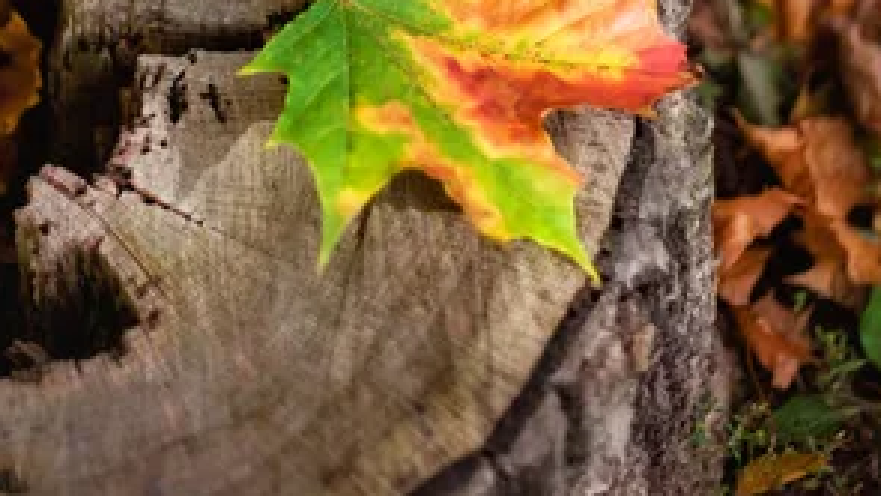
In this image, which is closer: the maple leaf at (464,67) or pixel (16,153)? Pretty sure it's the maple leaf at (464,67).
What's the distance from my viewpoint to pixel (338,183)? 69.8 centimeters or so.
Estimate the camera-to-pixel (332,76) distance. Around 73.2 centimeters.
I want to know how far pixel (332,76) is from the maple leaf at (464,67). Roughly 4.0 centimeters.
